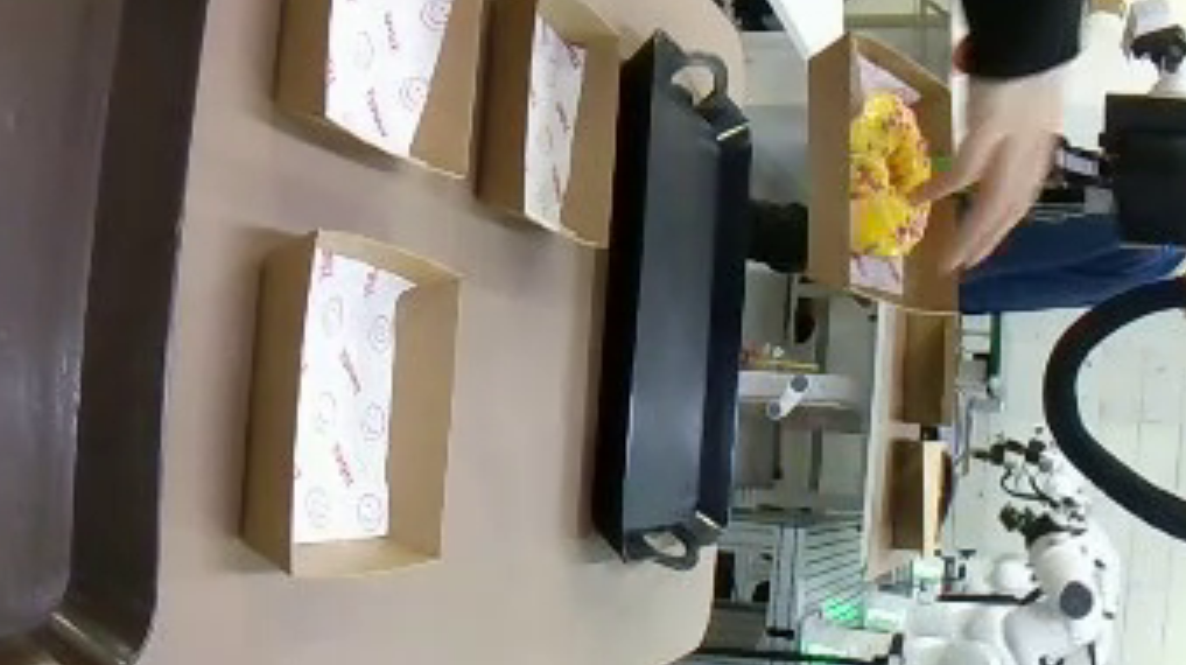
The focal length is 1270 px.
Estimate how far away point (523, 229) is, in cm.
76.6
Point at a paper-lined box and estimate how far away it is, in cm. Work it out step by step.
Pixel: (355, 355)
Edges: (336, 575), (365, 240)
Apparent size = sqrt((365 - 336)**2 + (575 - 240)**2) = 336 px
Actual size ~ 15.7 cm
Distance from the camera = focal length * actual size / apparent size = 1270 * 15.7 / 336 = 59.3 cm
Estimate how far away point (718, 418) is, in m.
1.10
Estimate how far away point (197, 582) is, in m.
0.50
